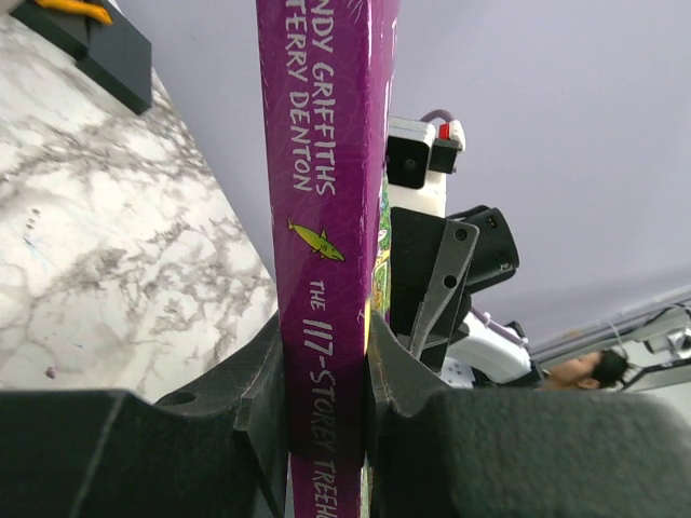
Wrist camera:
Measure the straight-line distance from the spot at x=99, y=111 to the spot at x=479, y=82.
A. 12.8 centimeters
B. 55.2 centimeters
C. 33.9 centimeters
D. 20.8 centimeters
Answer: B
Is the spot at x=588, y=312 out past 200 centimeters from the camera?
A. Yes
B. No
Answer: B
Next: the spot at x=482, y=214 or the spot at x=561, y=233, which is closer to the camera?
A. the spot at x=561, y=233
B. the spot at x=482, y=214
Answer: B
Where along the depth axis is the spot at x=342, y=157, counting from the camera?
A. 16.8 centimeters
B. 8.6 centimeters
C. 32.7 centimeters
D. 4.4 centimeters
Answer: B
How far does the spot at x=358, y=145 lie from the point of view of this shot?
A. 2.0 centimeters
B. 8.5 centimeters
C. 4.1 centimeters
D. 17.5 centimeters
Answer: B
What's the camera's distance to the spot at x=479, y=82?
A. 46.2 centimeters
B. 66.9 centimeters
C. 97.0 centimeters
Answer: B
